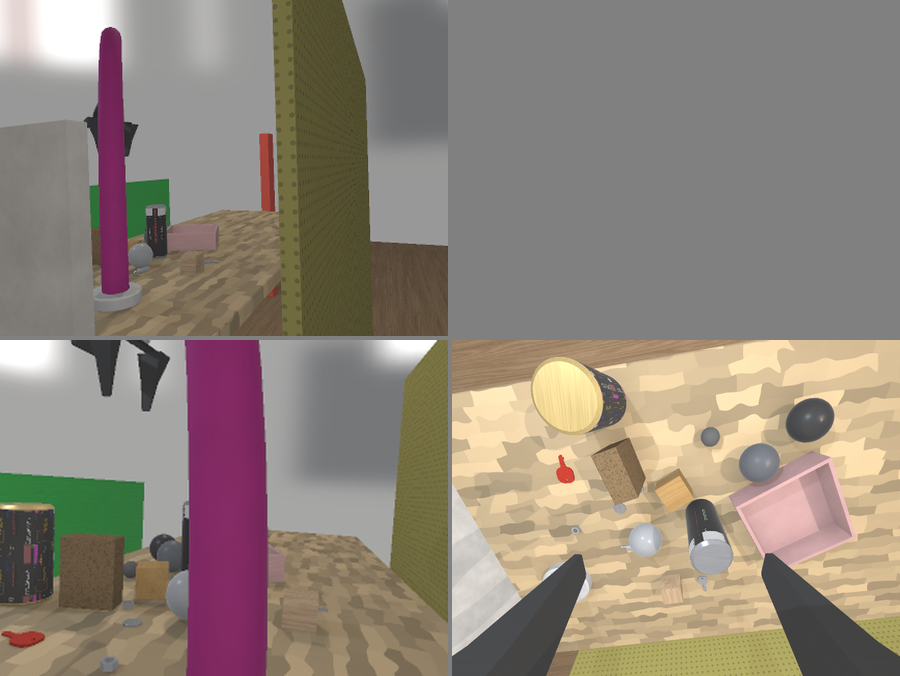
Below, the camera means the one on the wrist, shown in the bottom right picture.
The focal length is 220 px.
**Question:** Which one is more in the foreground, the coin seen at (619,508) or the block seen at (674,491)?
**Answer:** The block

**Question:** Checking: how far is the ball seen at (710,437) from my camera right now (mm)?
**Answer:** 310 millimetres

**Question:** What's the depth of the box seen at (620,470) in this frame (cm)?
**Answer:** 26.8 centimetres

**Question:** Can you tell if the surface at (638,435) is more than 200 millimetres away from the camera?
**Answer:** Yes

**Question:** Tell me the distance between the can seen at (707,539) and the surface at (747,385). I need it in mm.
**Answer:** 221 millimetres

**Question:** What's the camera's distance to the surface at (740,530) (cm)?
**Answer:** 40.5 centimetres

